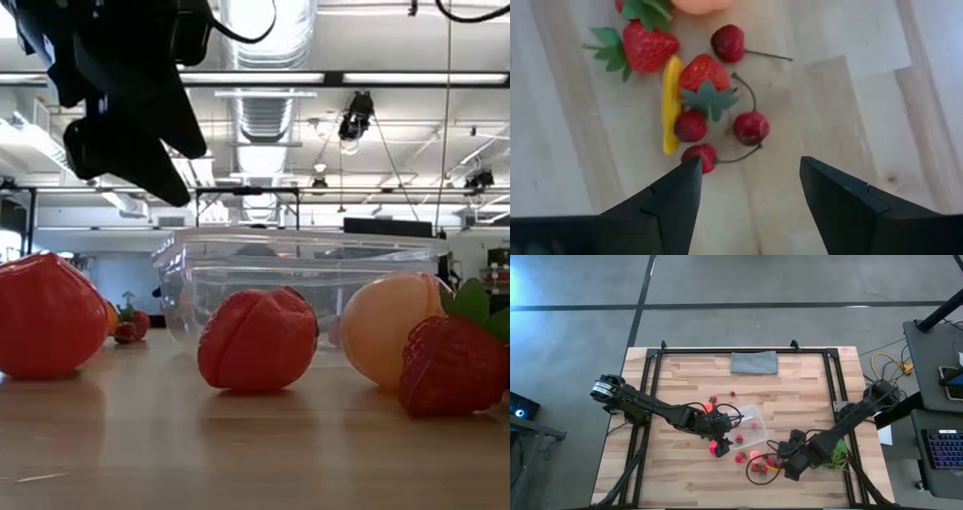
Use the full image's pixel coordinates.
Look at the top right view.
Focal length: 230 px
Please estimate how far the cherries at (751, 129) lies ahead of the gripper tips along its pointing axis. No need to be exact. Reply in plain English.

Ignoring sideways offset, the cherries at (751, 129) is ahead of the fingertips along the gripper's pointing direction by 4 centimetres.

